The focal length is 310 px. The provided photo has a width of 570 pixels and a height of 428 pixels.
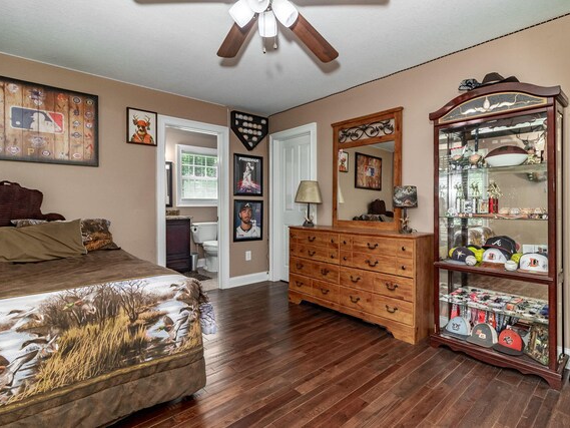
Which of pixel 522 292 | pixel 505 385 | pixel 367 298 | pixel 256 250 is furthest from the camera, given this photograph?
pixel 256 250

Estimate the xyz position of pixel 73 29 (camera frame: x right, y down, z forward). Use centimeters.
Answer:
(-161, -141, 246)

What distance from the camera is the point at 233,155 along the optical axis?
4.41 meters

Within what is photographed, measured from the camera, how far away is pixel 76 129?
10.7 feet

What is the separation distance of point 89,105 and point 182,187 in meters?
2.42

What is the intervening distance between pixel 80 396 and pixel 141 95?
3.15m

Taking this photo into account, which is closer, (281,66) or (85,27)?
(85,27)

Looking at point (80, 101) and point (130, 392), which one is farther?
point (80, 101)

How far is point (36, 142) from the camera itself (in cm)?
306

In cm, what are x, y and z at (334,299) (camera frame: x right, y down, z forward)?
(52, 89, 322)

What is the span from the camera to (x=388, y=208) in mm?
3164

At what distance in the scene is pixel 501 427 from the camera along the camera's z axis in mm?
1565

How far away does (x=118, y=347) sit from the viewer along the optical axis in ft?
5.29

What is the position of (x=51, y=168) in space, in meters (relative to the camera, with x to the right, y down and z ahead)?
(-2.27, -0.44, 3.14)

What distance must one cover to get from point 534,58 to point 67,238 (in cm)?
388

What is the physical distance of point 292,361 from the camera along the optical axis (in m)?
2.30

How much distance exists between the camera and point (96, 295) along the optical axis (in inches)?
61.9

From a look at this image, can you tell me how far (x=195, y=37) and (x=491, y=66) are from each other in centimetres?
242

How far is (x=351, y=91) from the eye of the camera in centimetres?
359

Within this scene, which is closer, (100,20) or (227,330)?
(100,20)

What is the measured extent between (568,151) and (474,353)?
159 centimetres

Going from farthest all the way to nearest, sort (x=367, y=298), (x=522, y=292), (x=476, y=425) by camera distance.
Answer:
(x=367, y=298) → (x=522, y=292) → (x=476, y=425)

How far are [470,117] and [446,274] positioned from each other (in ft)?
4.27
